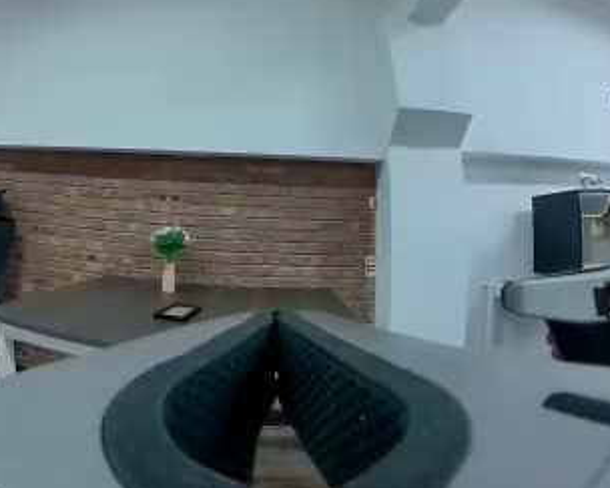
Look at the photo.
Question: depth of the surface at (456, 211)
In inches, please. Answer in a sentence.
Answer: The estimated depth of the surface at (456, 211) from the camera is 57.9 in.

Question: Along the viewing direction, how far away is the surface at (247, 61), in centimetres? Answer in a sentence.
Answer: The depth of the surface at (247, 61) is 135.6 cm.

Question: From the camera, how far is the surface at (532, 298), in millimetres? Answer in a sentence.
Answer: Measured from the camera, the surface at (532, 298) is 191 mm away.

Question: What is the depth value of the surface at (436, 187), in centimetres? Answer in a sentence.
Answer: The z-distance from the camera to the surface at (436, 187) is 145.4 cm.

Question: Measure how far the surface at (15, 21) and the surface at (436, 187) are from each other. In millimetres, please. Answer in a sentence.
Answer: The surface at (15, 21) and the surface at (436, 187) are 2853 mm apart.

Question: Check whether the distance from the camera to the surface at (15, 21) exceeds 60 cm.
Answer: yes

